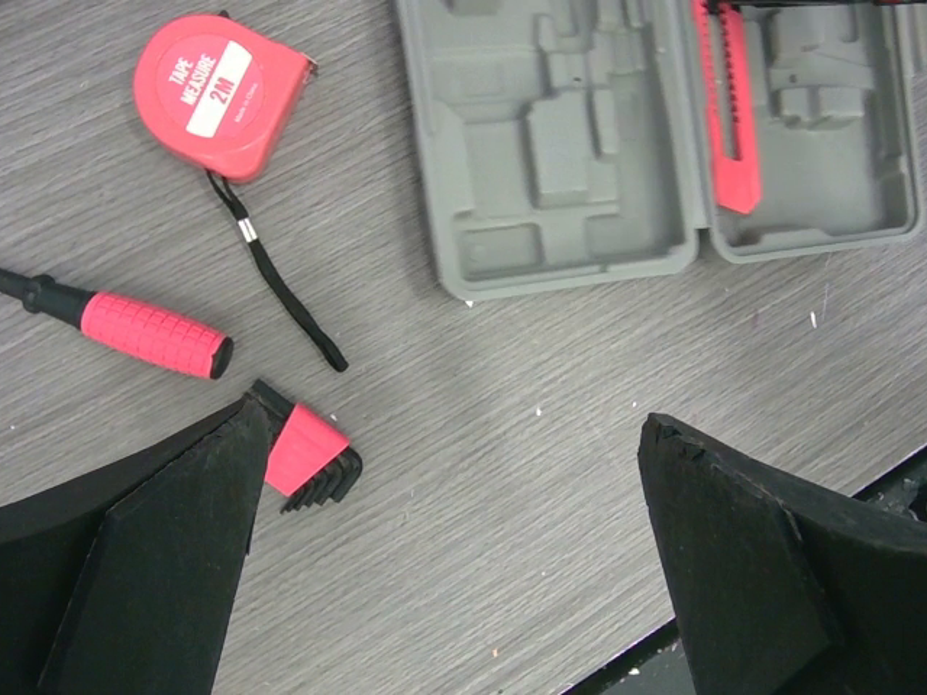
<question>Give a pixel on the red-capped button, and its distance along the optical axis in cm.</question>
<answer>No red-capped button in view</answer>
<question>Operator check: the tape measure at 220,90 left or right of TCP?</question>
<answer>left</answer>
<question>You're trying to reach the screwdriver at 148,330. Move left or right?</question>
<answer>left</answer>
